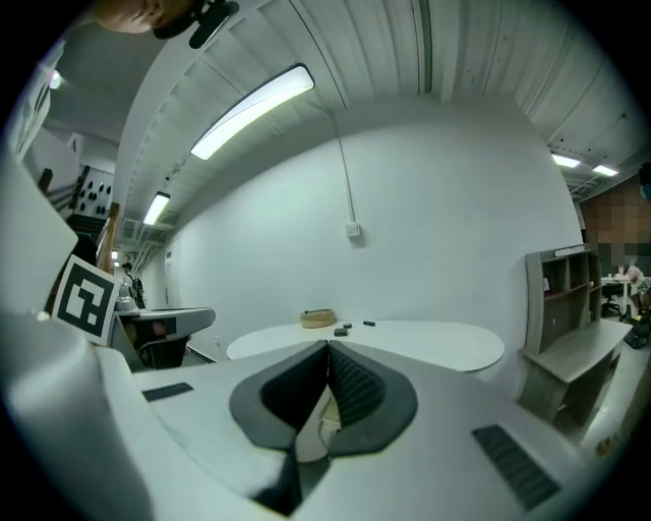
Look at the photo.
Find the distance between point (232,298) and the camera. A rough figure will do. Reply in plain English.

About 142 centimeters from the camera.

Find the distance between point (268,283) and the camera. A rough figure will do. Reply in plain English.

About 126 centimeters from the camera.

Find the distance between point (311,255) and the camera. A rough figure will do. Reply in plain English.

About 113 centimeters from the camera.

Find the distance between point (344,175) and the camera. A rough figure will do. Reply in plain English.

About 109 centimeters from the camera.

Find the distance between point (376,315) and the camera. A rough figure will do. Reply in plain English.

About 92 centimeters from the camera.

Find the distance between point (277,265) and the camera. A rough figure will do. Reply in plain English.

About 123 centimeters from the camera.

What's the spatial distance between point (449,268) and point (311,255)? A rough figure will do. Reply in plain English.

Approximately 92 centimeters.

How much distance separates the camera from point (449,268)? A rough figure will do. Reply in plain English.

Looks like 79 centimeters.

